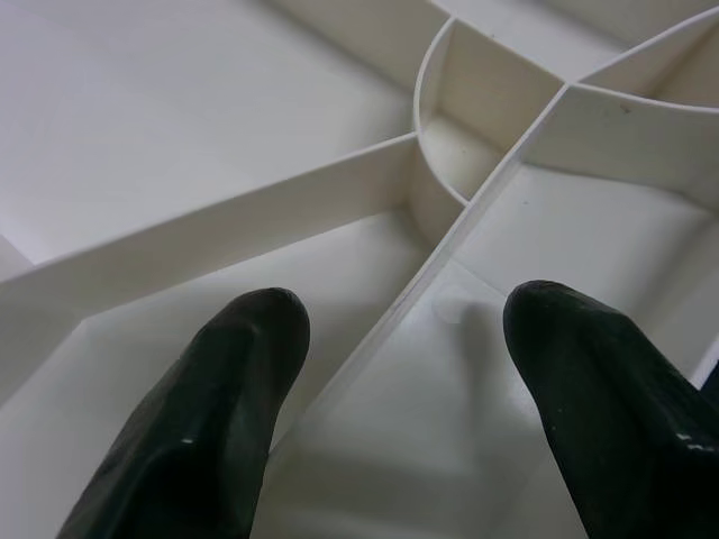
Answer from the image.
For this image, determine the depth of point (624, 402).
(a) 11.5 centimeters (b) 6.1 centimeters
b
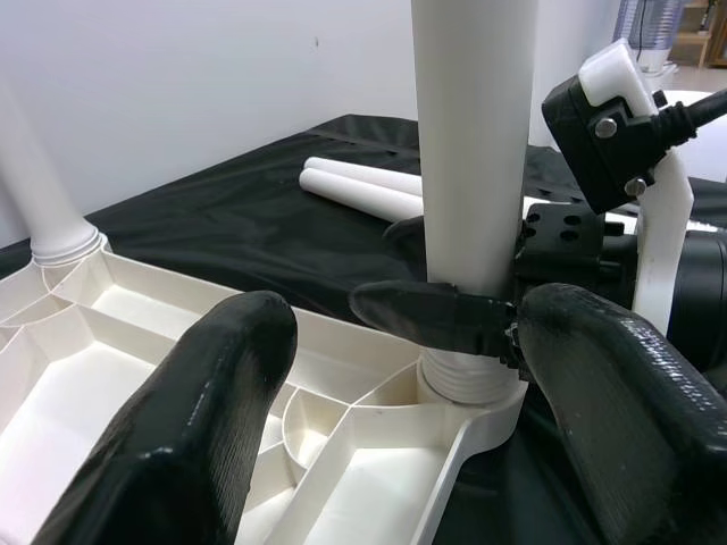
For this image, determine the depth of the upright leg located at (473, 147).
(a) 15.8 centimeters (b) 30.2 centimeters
a
